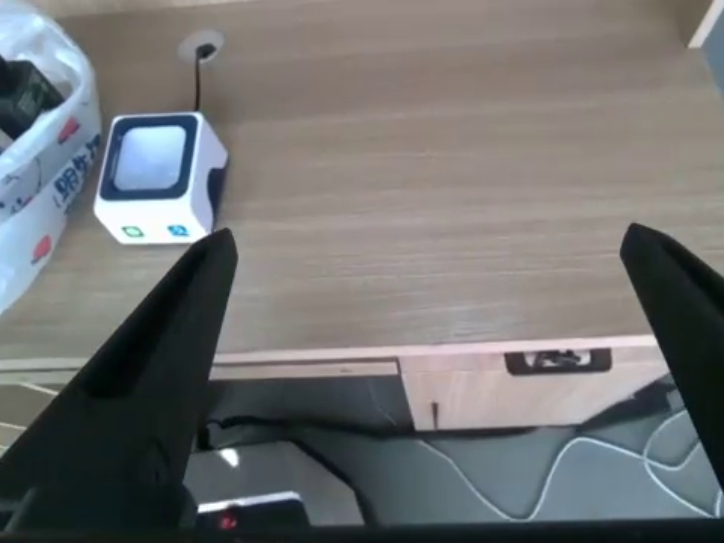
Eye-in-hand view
Comparing the spot at pixel (477, 343) with the spot at pixel (573, 172), the object at greater depth is the spot at pixel (573, 172).
From where the picture was taken, the spot at pixel (266, 276) is about 44.5 centimetres away.
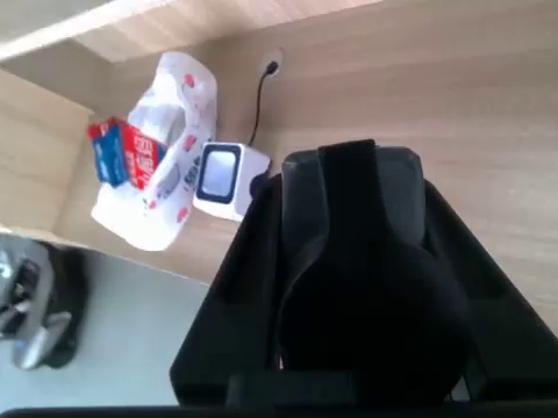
Comparing the spot at pixel (13, 177) with the spot at pixel (242, 74), the object at greater depth is the spot at pixel (13, 177).
From where the picture was taken, the spot at pixel (541, 230) is about 35.9 centimetres away.
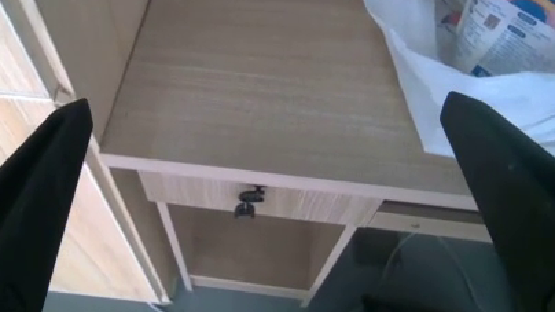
From where the picture was taken, the spot at pixel (204, 164) is about 45.0 centimetres away.
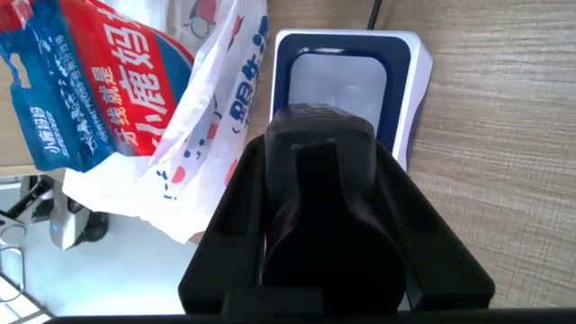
From where the picture was taken, the spot at pixel (84, 251) is about 190.2 centimetres away.
